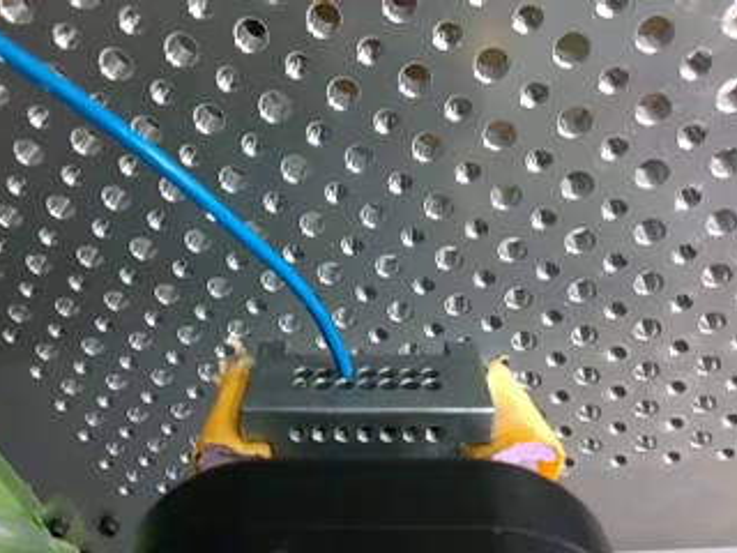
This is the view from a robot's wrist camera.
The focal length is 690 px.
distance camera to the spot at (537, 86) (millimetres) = 188
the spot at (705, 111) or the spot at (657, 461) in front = spot at (705, 111)
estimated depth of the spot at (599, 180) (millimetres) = 202
